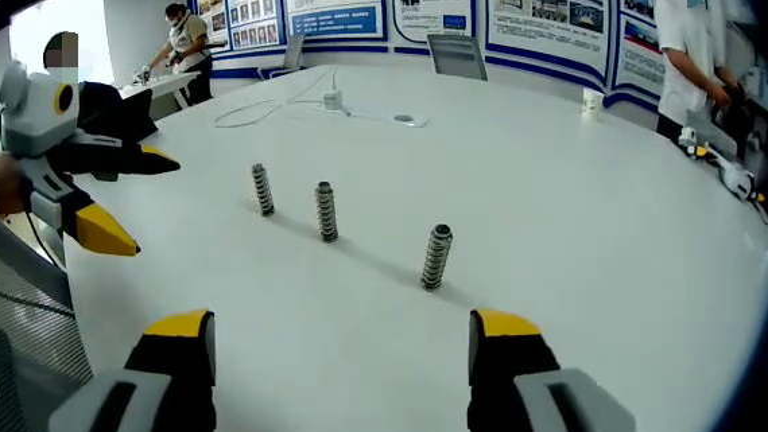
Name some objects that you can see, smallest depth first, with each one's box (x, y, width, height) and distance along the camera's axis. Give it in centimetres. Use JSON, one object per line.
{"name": "metal spring", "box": [420, 223, 33, 68], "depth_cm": 17.9}
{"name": "metal spring", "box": [315, 182, 23, 60], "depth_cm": 23.8}
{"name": "metal spring", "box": [252, 163, 23, 54], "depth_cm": 29.2}
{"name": "white power adapter", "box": [323, 90, 21, 22], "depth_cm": 59.5}
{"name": "gray mesh chair", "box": [427, 34, 61, 47], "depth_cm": 138.7}
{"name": "gray mesh chair", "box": [257, 34, 49, 47], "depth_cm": 265.4}

